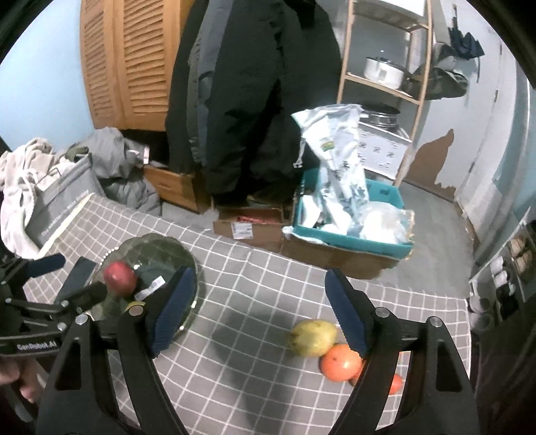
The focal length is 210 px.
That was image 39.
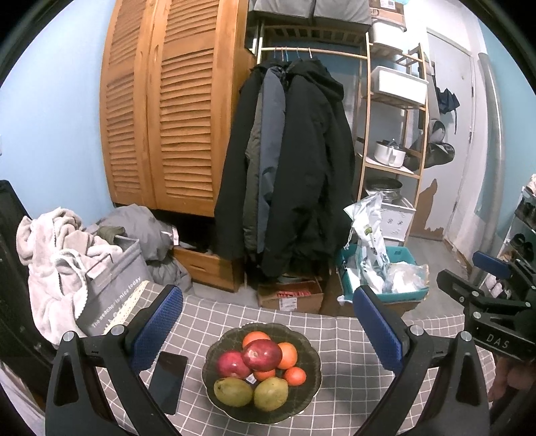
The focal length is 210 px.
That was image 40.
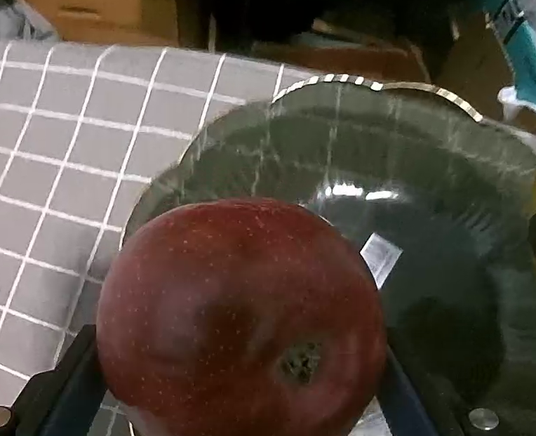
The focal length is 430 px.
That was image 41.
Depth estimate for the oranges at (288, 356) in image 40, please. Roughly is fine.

Roughly 36 cm.

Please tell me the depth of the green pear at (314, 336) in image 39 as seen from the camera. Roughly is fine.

Roughly 25 cm.

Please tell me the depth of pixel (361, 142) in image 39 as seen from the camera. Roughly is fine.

Roughly 61 cm.

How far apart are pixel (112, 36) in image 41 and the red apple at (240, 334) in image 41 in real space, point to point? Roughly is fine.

Roughly 76 cm.

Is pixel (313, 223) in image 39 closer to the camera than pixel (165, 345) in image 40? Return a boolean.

False

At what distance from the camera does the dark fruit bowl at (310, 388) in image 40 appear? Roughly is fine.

Roughly 31 cm.

